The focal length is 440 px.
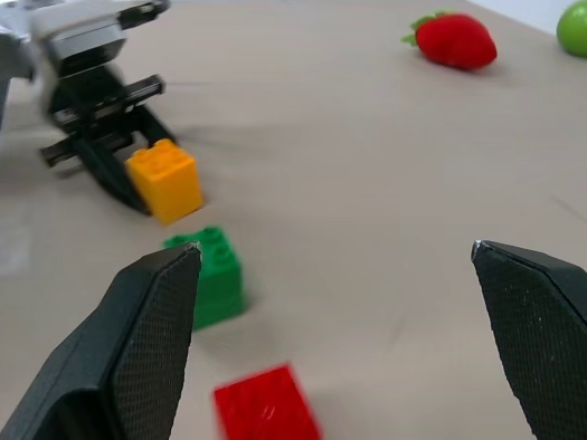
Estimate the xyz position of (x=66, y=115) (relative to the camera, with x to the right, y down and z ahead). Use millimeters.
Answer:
(-150, -69, 291)

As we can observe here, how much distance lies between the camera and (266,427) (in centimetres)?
14.6

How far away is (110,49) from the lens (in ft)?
0.880

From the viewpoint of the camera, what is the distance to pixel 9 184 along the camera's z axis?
0.985 feet

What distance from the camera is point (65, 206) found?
285mm

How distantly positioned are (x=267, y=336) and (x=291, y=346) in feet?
0.041

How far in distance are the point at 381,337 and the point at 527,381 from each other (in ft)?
0.446

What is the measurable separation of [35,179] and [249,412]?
9.68 inches

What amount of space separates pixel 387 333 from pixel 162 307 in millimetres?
160

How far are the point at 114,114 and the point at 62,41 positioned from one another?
2.71 inches

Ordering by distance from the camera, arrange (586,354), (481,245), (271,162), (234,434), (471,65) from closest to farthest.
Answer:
(586,354) → (481,245) → (234,434) → (271,162) → (471,65)

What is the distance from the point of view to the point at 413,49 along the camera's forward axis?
565 millimetres

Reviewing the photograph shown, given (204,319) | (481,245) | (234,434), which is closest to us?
(481,245)

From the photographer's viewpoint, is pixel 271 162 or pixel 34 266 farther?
pixel 271 162

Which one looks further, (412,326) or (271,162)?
(271,162)

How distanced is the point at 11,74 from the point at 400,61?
15.89 inches

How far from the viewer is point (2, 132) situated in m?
0.352

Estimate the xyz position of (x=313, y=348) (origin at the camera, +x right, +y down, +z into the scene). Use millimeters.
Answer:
(10, 60, 208)

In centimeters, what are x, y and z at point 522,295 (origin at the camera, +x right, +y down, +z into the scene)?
(4.2, 1.4, 8.0)

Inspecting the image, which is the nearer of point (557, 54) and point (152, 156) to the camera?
point (152, 156)

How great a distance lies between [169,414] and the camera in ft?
0.257

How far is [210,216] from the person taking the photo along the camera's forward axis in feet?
0.922

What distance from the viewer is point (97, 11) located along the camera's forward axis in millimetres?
250
